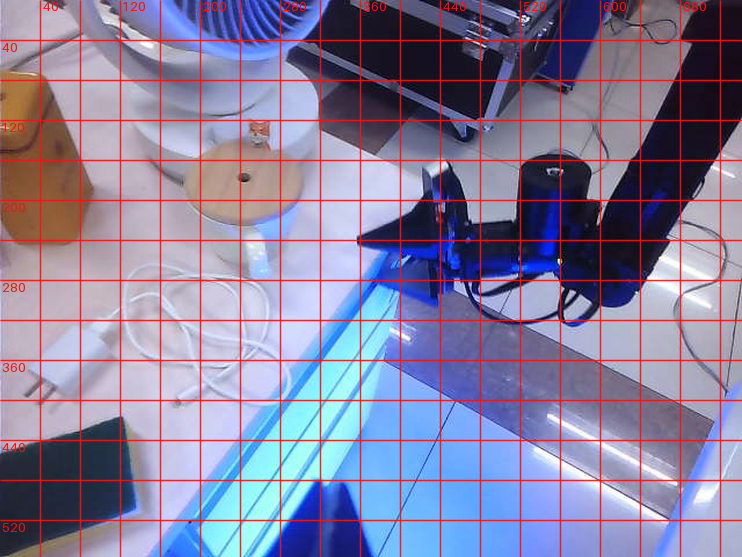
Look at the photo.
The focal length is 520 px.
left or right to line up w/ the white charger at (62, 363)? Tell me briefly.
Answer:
It's left for the white charger at (62, 363).
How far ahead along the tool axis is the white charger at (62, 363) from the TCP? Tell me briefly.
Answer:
26.3 cm.
